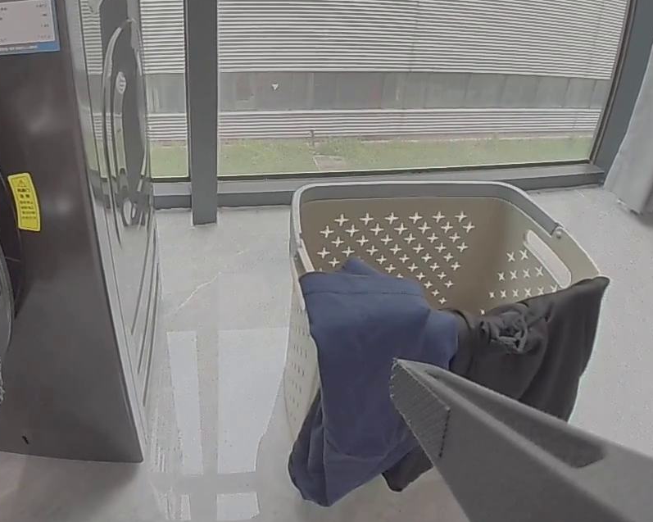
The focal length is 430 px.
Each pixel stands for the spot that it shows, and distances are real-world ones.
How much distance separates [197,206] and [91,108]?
78.7 cm

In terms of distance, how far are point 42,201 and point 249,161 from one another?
930 mm

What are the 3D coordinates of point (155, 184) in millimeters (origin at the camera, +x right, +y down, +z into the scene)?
(-467, -202, 1103)

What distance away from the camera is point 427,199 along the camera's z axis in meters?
0.67

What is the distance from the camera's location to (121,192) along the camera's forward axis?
0.40 meters

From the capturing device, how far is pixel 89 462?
0.57m

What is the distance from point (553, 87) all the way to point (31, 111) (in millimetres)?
1553

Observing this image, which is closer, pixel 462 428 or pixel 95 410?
pixel 462 428

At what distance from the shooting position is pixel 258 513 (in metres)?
0.59

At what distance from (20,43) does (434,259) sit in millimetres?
679

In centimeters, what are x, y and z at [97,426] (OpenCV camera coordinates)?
(-27.5, 22.9, 49.7)

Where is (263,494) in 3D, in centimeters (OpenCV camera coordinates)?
(-7.2, 34.4, 61.1)

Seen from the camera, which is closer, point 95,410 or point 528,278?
point 95,410

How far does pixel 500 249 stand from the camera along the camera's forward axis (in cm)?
72.0

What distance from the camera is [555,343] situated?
495 millimetres

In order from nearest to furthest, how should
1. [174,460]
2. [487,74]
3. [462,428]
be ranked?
[462,428] < [174,460] < [487,74]

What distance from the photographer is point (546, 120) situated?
1.43 m

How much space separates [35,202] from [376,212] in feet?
1.60

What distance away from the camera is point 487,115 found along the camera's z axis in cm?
132.8

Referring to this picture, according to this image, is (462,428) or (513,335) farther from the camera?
(513,335)

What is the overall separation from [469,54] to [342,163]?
494 millimetres

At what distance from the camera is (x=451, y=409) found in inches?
4.12

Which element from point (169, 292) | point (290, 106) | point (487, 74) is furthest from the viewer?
point (487, 74)
